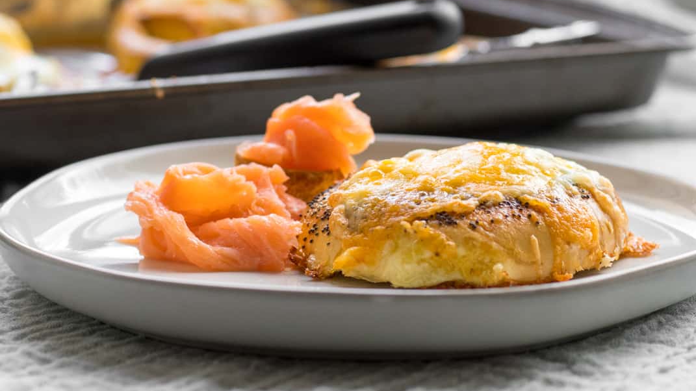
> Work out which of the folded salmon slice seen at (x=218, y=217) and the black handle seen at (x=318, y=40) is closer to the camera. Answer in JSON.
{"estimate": "folded salmon slice"}
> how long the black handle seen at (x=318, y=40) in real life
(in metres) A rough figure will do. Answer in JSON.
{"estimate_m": 0.13}
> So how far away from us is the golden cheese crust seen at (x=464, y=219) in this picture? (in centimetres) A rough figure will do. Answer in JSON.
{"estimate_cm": 42}
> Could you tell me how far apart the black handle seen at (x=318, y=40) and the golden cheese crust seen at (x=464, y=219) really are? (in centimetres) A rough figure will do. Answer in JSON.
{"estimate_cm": 22}
